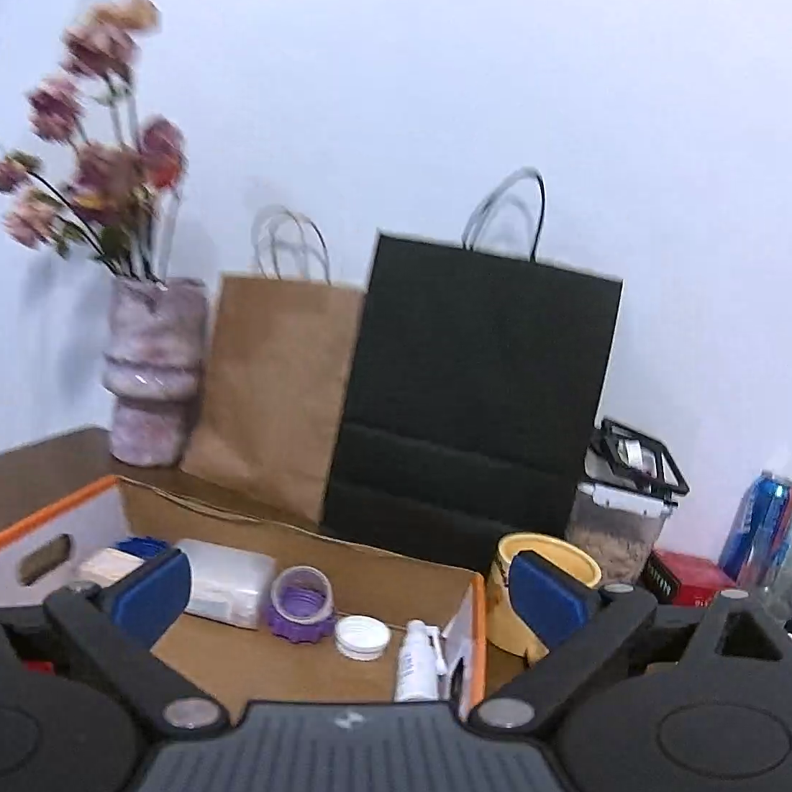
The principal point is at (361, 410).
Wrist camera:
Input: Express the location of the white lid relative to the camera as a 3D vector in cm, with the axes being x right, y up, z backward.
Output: (0.7, -15.5, -38.3)
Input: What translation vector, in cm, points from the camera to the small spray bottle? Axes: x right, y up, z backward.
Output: (4.4, -16.1, -34.9)
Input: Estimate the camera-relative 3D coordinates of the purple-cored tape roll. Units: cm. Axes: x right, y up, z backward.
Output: (-3.7, -13.2, -39.3)
